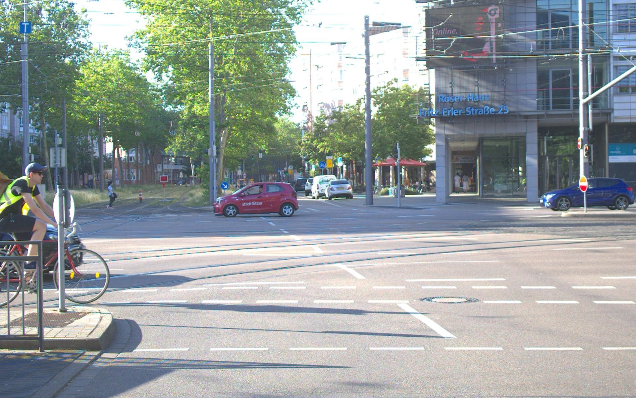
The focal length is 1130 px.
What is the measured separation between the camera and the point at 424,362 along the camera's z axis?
9.71 meters

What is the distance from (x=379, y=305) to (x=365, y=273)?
456 cm

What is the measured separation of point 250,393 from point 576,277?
414 inches

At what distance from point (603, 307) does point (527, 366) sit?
477cm

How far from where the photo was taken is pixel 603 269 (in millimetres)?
18739

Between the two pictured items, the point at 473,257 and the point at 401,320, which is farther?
the point at 473,257

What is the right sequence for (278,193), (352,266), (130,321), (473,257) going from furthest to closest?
(278,193) → (473,257) → (352,266) → (130,321)

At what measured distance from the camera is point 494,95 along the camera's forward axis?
62.1 m

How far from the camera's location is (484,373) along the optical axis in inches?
358

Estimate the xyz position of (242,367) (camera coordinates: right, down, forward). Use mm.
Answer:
(-604, 1410, 9325)

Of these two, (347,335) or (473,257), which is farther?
(473,257)

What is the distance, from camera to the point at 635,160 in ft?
204

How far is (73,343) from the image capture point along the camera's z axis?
10133 millimetres

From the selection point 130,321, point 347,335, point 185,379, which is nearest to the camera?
point 185,379

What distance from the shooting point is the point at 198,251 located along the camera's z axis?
2503 cm

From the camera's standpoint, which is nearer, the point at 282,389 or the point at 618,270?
the point at 282,389

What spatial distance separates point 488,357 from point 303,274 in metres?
8.73

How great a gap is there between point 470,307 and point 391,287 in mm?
2420

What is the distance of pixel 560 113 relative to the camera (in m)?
62.1

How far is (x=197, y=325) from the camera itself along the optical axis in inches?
471

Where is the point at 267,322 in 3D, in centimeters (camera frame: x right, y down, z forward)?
(-53, 137, 1232)

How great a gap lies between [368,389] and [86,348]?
303cm

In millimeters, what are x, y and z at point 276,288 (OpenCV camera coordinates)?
(-560, 1318, 16097)
